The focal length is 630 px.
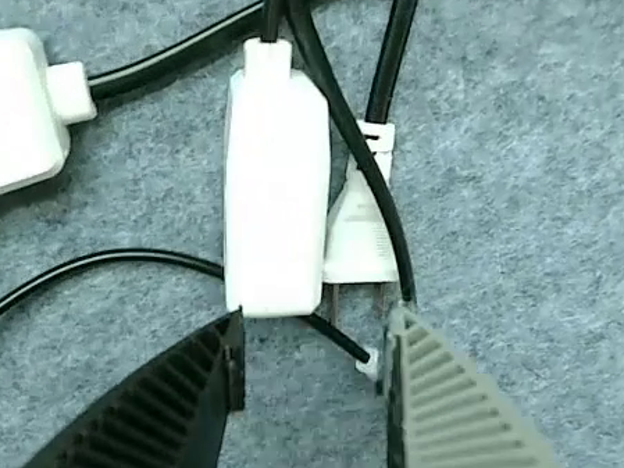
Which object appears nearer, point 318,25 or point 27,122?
point 27,122

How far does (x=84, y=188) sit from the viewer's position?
0.144m

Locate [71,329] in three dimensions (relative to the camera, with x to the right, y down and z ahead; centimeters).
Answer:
(-6.2, 2.5, 16.0)

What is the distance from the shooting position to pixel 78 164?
5.56 inches

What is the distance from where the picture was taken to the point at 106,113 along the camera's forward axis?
0.452ft

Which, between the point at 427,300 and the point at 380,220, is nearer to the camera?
the point at 380,220

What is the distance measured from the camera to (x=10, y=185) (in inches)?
4.80

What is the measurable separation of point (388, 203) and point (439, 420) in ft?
0.209

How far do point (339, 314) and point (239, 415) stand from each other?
44 mm

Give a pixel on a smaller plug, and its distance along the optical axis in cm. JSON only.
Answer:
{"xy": [364, 220], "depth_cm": 15.2}

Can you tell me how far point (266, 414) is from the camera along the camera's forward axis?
186 mm

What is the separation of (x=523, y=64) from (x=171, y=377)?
10.8cm

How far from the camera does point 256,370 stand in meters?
0.178

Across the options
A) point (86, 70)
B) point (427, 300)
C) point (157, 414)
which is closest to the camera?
point (157, 414)

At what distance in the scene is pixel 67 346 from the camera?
6.36 inches

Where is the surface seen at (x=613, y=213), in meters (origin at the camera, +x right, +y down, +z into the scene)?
(0.082, -0.006, 0.176)

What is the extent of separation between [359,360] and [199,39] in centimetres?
9.2

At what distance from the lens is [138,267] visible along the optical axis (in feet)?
0.511
